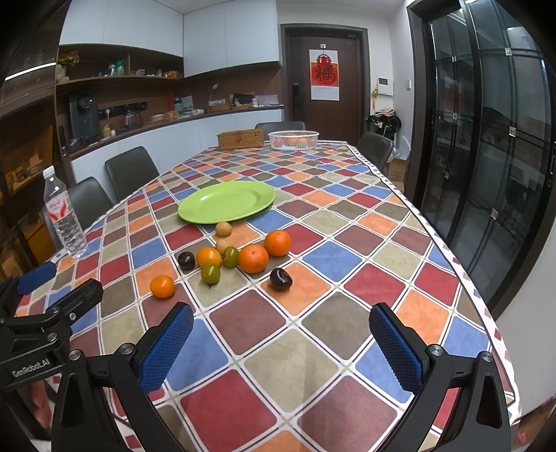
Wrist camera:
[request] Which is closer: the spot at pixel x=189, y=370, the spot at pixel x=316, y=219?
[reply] The spot at pixel x=189, y=370
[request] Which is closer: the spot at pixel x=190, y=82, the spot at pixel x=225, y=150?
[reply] The spot at pixel x=225, y=150
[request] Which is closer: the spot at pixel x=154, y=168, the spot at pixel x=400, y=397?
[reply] The spot at pixel x=400, y=397
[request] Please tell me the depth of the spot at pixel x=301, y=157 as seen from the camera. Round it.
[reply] 84 centimetres
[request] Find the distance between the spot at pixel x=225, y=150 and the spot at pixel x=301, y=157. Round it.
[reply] 50 centimetres
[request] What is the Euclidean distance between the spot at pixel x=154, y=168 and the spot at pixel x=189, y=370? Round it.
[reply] 142 centimetres
